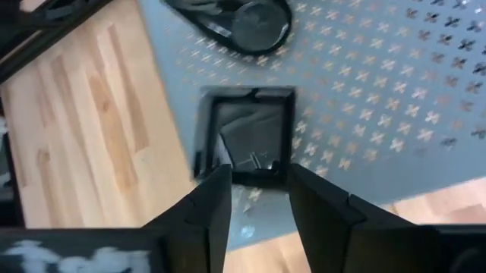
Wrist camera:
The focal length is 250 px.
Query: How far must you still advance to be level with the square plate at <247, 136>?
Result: 1.9 in.
